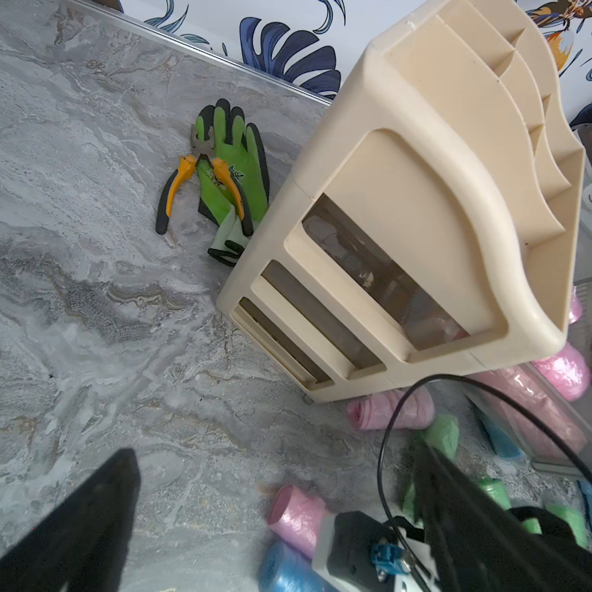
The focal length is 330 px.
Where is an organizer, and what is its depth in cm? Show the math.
Pixel: (377, 229)
Edge pixels: (311, 140), (570, 292)
Apparent size = √((570 − 311)² + (292 − 140)²) = 300 px
Real size ≈ 15.6 cm
Distance from the camera = focal length × real size ÷ apparent size = 330 × 15.6 ÷ 300 = 17.2 cm
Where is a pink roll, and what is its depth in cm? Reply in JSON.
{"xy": [298, 510], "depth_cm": 29.7}
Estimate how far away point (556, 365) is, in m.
0.245
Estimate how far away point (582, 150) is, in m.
0.260
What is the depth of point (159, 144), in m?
0.418
